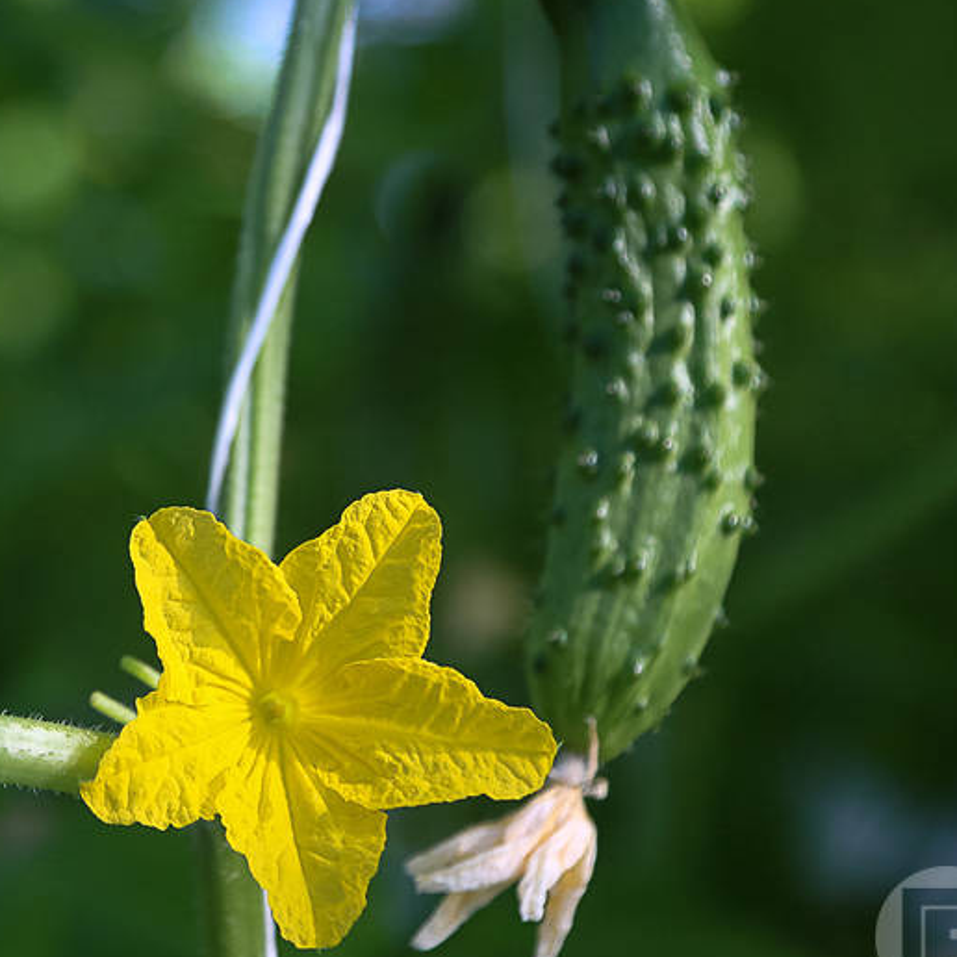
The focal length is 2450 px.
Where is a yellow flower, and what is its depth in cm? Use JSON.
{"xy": [306, 703], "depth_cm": 25.4}
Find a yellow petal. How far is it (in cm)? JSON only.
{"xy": [418, 737], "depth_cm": 24.9}
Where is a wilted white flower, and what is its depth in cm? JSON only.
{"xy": [520, 859], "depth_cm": 26.3}
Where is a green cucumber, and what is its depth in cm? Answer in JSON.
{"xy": [638, 345], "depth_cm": 29.9}
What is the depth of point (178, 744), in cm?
24.5
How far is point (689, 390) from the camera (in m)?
0.298
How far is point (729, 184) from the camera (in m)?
0.309
